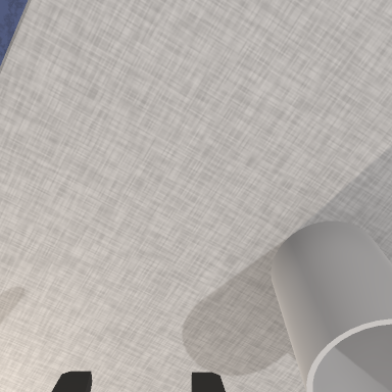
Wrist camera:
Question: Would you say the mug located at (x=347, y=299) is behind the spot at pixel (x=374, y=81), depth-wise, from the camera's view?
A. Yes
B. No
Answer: B.

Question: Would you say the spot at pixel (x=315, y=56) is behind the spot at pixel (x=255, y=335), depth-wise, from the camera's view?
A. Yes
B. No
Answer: B.

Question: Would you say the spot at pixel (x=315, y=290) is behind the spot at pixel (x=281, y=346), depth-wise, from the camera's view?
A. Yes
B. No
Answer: B.

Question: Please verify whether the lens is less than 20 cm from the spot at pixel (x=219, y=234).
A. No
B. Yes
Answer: A.

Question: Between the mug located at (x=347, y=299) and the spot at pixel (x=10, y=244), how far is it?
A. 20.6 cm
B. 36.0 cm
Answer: A.

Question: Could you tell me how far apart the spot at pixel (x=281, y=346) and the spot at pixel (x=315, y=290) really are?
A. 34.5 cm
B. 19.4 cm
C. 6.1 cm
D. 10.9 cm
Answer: D.

